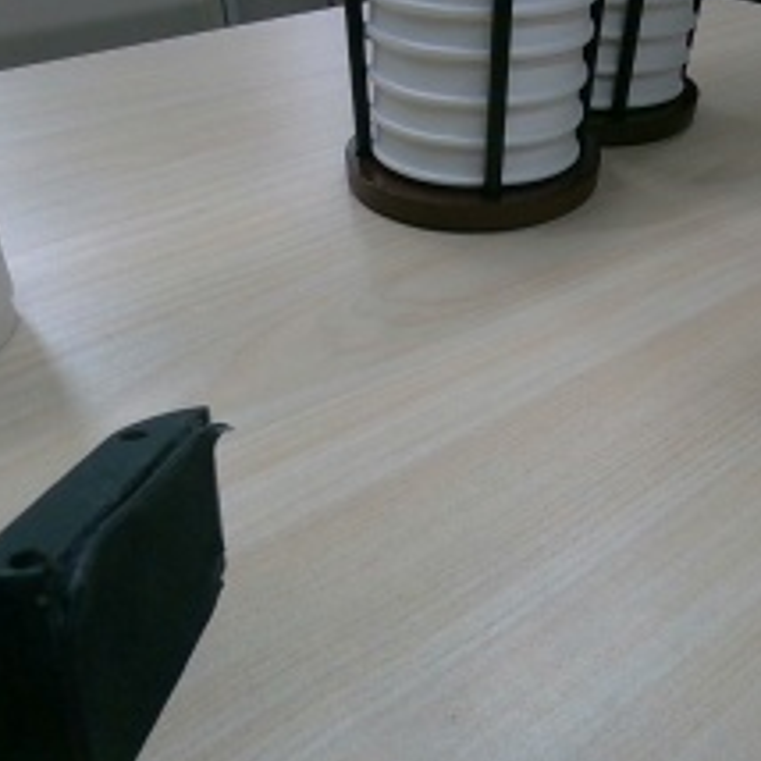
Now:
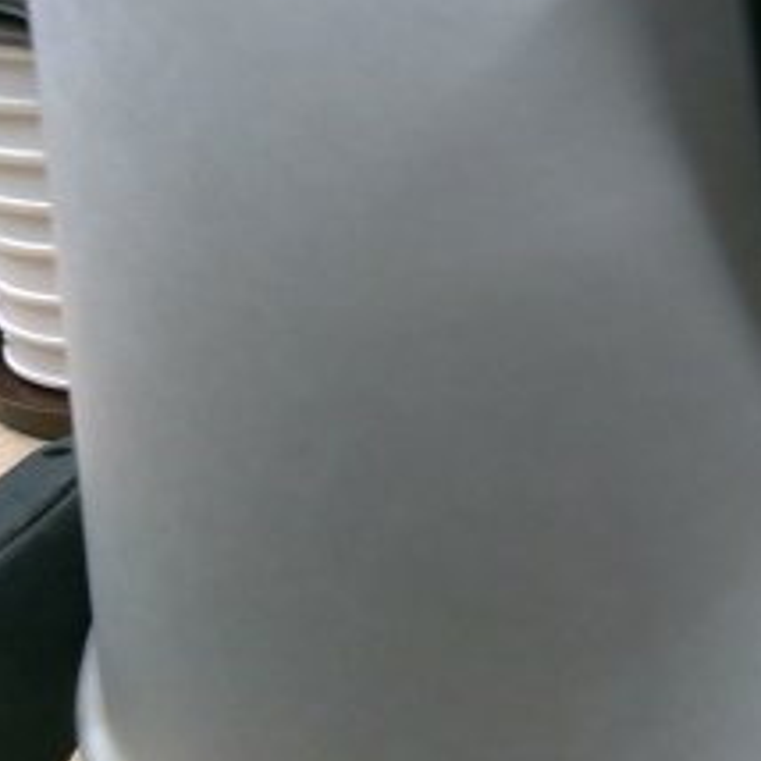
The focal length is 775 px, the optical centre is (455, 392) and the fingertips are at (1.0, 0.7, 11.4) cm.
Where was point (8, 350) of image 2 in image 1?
[378, 147]
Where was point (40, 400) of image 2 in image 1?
[406, 188]
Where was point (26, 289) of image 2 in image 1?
[420, 90]
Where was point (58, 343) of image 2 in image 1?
[433, 140]
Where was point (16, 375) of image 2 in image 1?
[386, 168]
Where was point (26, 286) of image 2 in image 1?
[420, 86]
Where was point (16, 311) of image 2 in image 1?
[403, 110]
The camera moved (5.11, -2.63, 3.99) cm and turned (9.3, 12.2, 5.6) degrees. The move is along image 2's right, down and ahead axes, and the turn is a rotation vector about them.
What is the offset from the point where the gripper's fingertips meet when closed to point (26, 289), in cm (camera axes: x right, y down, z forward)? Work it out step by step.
Match in image 1: (420, 90)
Lens distortion: small
With the camera's turn undone = (420, 90) rotated by (-9.3, -12.2, -5.6) degrees = (233, 232)
Shift in x = 233 − 26 = 207 px
Pixels from centre = 233 − 455 = -222 px
Depth = (focal length × move right − pixels from centre × move ahead) ÷ shift = (775 × 5.11 − (-222) × 3.99) ÷ 207 = (3960.25 − (-885.78)) ÷ 207 = 4846.03 ÷ 207 = 23.4 cm
Right of the camera = (x − centre x) × depth ÷ focal length = (26 − 455) × 23.4 ÷ 775 = -13.0 cm
Down from the camera = (y − centre y) × depth ÷ focal length = (289 − 392) × 23.4 ÷ 775 = -3.1 cm
Offset = (right, down, depth) − fingertips = (-13.0, -3.1, 23.4) − (1.0, 0.7, 11.4) = (-14.0, -3.8, 12.0) cm
Is that point where the fingertips would close? no
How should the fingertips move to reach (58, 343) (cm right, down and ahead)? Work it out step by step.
Match in image 1: (433, 140)
Lens distortion: small
With the camera's turn undone = (433, 140) rotated by (-9.3, -12.2, -5.6) degrees = (250, 279)
Shift in x = 250 − 58 = 192 px
Pixels from centre = 250 − 455 = -205 px
Depth = (focal length × move right − pixels from centre × move ahead) ÷ shift = (775 × 5.11 − (-205) × 3.99) ÷ 192 = (3960.25 − (-817.95)) ÷ 192 = 4778.2 ÷ 192 = 24.9 cm
Right of the camera = (x − centre x) × depth ÷ focal length = (58 − 455) × 24.9 ÷ 775 = -12.8 cm
Down from the camera = (y − centre y) × depth ÷ focal length = (343 − 392) × 24.9 ÷ 775 = -1.6 cm
Offset = (right, down, depth) − fingertips = (-12.8, -1.6, 24.9) − (1.0, 0.7, 11.4) = (-13.8, -2.3, 13.5) cm
Is that point where the fingertips would close? no
